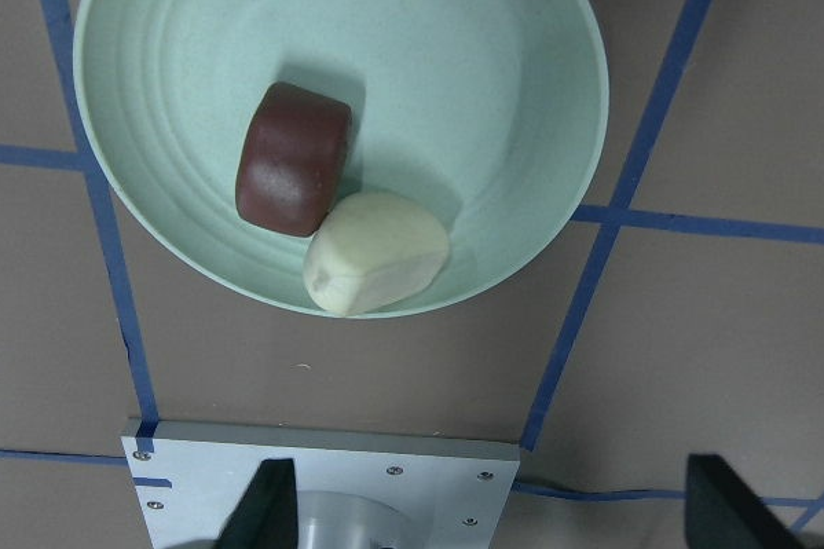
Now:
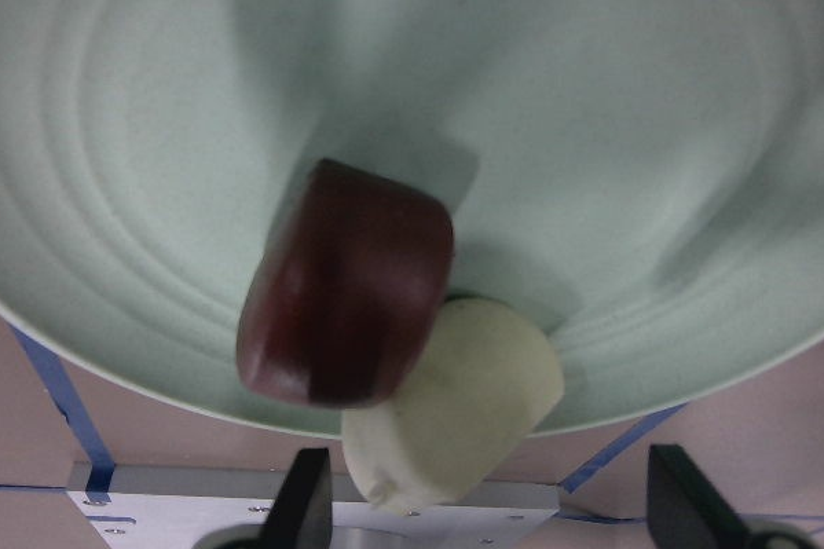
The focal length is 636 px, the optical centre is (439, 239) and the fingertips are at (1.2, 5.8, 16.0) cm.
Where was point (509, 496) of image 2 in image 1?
[477, 450]
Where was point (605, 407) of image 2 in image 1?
[488, 276]
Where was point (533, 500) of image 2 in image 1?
[497, 453]
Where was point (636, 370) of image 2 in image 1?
[505, 245]
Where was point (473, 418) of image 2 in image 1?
[377, 236]
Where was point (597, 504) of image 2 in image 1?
[559, 474]
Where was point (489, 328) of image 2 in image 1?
[394, 202]
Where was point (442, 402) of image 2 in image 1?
[357, 226]
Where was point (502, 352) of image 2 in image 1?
[402, 213]
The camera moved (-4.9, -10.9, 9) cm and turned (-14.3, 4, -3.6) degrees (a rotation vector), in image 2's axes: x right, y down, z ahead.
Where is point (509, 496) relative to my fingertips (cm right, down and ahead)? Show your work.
In image 1: (477, 450)
Lens distortion: small
Without the rotation = (477, 450) rotated by (14.3, -4, 3.6) degrees = (424, 284)
Shift in y = 284 - 496 = -212 px
Pixels from centre = 284 - 239 = 45 px
Depth = (focal length * move down - pixels from centre * move ahead) / shift = (636 * (-10.9) - 45 * 9) / (-212) = (-6932.4 - 405) / (-212) = -7337.4 / (-212) = 34.6 cm
Right of the camera = (x - centre x) * depth / focal length = (509 - 439) * 34.6 / 636 = 3.8 cm
Down from the camera = (y - centre y) * depth / focal length = (496 - 239) * 34.6 / 636 = 14.0 cm
Offset = (right, down, depth) - fingertips = (3.8, 14.0, 34.6) - (1.2, 5.8, 16.0) = (2.6, 8.2, 18.6) cm
Between the fingers? no
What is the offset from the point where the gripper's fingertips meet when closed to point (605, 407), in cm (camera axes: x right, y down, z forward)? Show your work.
In image 1: (488, 276)
Lens distortion: small
Without the rotation = (488, 276) rotated by (14.3, -4, 3.6) degrees = (446, 118)
Shift in y = 118 - 407 = -289 px
Pixels from centre = 118 - 239 = -121 px
Depth = (focal length * move down - pixels from centre * move ahead) / shift = (636 * (-10.9) - (-121) * 9) / (-289) = (-6932.4 - (-1089)) / (-289) = -5843.4 / (-289) = 20.2 cm
Right of the camera = (x - centre x) * depth / focal length = (605 - 439) * 20.2 / 636 = 5.3 cm
Down from the camera = (y - centre y) * depth / focal length = (407 - 239) * 20.2 / 636 = 5.3 cm
Offset = (right, down, depth) - fingertips = (5.3, 5.3, 20.2) - (1.2, 5.8, 16.0) = (4.1, -0.5, 4.2) cm
Between the fingers? no
